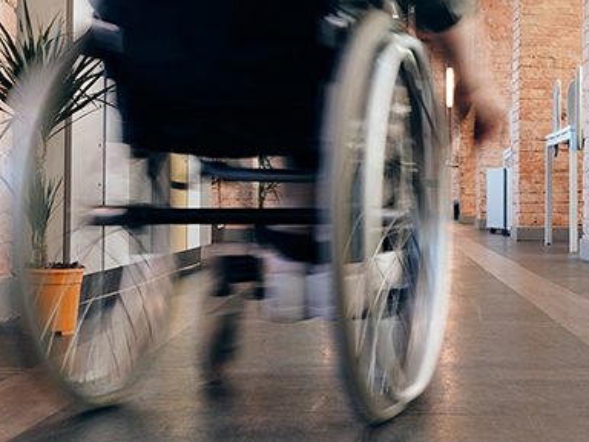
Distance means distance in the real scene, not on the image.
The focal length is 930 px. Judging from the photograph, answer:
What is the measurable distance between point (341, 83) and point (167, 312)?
87 cm

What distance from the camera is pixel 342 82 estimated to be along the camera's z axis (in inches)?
49.3

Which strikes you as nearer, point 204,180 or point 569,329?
point 204,180

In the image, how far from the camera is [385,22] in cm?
138

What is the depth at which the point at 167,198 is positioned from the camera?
1.75m

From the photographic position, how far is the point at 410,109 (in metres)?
1.58

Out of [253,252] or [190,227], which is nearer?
[253,252]

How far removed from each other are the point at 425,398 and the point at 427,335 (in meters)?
0.11

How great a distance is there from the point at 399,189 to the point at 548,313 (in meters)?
1.39

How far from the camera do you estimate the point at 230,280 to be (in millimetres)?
1574

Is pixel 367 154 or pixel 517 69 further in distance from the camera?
pixel 517 69

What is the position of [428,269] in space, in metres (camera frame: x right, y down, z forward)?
(0.23, 0.08, 1.62)

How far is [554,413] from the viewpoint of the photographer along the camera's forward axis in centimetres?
147

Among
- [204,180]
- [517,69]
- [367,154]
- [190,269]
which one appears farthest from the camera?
[517,69]

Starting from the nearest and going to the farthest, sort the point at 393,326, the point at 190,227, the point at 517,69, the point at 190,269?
the point at 393,326
the point at 190,269
the point at 190,227
the point at 517,69

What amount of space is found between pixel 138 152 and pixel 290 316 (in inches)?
15.5

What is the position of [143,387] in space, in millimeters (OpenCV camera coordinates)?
(-270, 297, 1678)

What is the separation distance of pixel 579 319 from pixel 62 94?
1.71 meters

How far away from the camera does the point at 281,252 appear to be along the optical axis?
153 cm

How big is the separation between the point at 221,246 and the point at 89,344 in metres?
0.74

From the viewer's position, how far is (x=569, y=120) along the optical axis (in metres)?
5.97

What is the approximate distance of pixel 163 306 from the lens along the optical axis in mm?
1944

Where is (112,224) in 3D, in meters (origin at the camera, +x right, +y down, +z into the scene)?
(-0.30, 0.01, 1.53)
